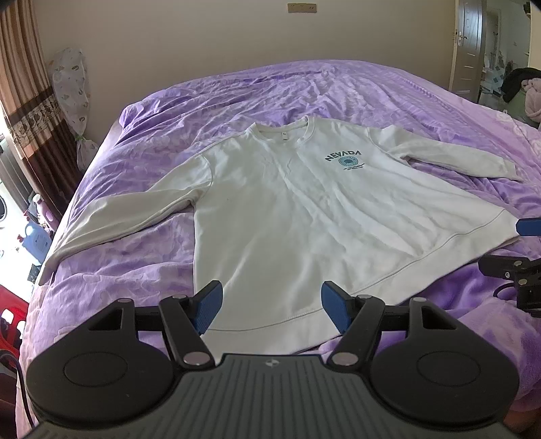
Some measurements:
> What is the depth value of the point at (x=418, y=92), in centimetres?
85.8cm
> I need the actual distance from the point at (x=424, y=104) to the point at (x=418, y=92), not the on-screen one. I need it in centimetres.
16.6cm
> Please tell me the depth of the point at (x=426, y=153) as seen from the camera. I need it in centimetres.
56.2cm
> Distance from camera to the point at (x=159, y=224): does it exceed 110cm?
no
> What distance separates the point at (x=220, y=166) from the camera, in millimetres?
582mm
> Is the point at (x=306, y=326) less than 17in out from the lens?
yes
